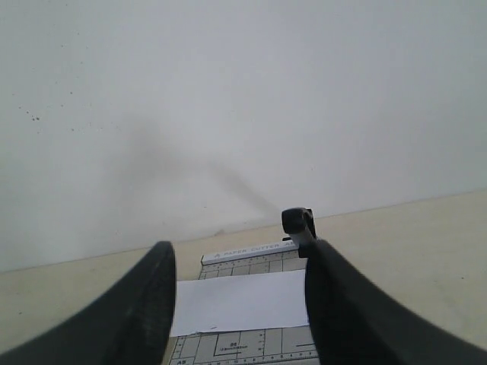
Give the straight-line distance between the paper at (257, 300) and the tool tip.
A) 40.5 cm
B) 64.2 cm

A) 40.5 cm

